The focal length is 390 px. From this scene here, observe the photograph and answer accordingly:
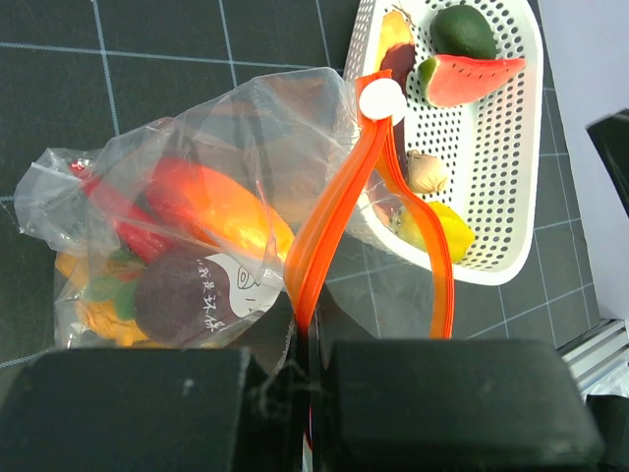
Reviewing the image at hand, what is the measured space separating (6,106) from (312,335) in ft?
0.964

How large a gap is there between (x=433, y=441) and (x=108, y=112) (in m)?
0.331

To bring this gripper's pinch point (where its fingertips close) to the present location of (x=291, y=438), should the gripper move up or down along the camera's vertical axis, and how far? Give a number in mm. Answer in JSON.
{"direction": "down", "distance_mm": 16}

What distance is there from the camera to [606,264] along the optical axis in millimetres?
629

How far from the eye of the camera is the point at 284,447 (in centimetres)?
6.4

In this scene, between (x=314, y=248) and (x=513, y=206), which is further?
(x=513, y=206)

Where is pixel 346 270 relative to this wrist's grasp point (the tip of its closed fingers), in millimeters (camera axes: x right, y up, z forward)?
(34, -14, 237)

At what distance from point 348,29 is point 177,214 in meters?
0.308

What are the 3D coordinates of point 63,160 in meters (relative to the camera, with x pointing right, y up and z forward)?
(-0.174, 0.053, 0.264)

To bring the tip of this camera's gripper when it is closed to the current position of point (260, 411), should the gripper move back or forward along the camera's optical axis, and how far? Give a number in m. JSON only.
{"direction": "back", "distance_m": 0.103}

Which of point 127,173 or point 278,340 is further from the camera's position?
point 127,173

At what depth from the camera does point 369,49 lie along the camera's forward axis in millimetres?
339

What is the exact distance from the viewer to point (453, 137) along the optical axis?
480 mm

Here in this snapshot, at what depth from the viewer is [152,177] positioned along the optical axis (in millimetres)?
252

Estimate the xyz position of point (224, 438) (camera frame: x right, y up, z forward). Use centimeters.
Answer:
(-0.7, -1.6, 3.0)

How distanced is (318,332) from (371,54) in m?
0.316

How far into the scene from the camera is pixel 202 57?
335mm

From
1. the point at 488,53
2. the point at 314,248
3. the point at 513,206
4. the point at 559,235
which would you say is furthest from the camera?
the point at 559,235

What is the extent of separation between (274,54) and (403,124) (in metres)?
0.150

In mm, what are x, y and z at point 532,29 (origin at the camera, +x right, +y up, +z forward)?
(257, 246, 452)

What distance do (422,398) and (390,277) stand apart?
1.276ft

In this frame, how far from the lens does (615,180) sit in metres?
0.195

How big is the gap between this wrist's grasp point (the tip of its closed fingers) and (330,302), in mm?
38

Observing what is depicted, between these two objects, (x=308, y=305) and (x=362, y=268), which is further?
(x=362, y=268)

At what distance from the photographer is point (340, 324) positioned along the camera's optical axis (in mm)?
95

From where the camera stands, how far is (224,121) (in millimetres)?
303

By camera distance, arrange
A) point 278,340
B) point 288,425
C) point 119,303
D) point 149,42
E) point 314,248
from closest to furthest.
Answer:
point 288,425 → point 278,340 → point 314,248 → point 119,303 → point 149,42
